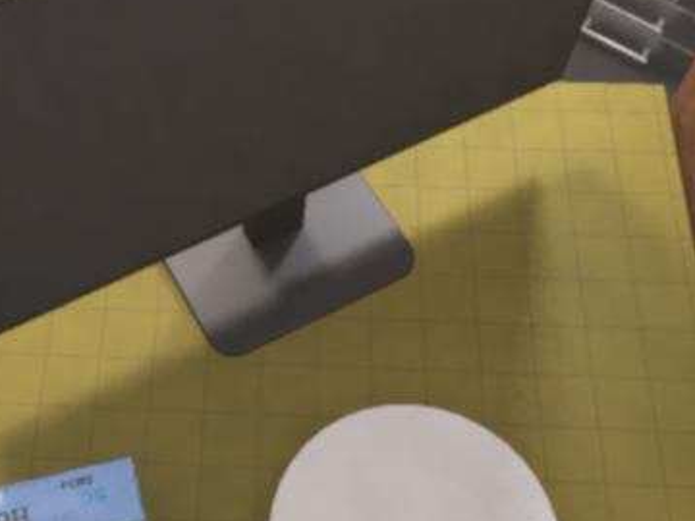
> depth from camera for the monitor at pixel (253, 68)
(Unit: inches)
Roughly 30.7 inches.
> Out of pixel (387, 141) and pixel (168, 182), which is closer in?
Pixel (168, 182), it seems.
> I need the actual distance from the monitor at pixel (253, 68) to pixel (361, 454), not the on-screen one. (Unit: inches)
roughly 14.1 inches
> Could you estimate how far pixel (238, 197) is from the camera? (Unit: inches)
About 36.2 inches from the camera.
